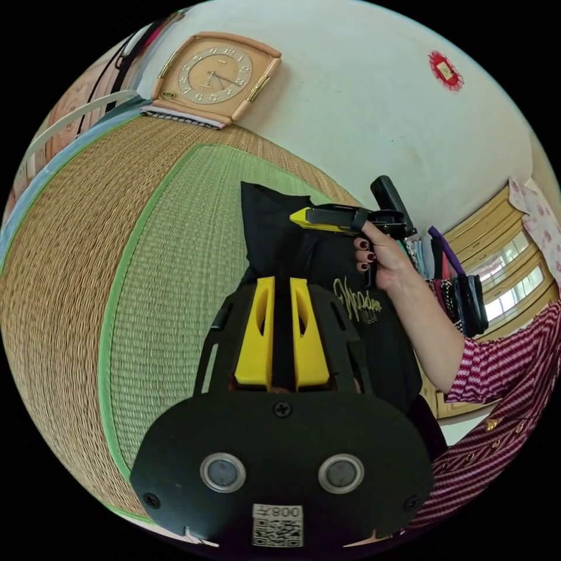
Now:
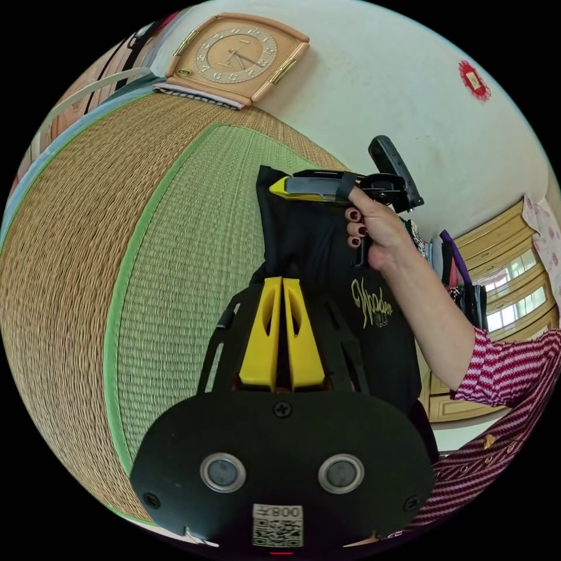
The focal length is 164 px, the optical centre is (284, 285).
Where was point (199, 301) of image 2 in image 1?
[182, 298]
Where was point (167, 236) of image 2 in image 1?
[155, 244]
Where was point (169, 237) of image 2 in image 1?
[157, 245]
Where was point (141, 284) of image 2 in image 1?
[133, 284]
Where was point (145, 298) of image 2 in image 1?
[137, 295]
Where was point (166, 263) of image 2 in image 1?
[155, 267]
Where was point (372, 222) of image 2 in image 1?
moved
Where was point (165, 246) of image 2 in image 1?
[153, 253]
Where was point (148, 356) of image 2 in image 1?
[137, 344]
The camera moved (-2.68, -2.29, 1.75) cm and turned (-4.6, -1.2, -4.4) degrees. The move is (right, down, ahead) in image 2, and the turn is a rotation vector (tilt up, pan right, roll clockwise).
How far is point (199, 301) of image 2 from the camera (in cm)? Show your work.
In image 1: (182, 298)
Lens distortion: too large to triangulate
Depth ≈ 14.5 cm
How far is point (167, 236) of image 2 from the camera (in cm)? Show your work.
In image 1: (155, 244)
Lens distortion: too large to triangulate
Depth ≈ 14.3 cm
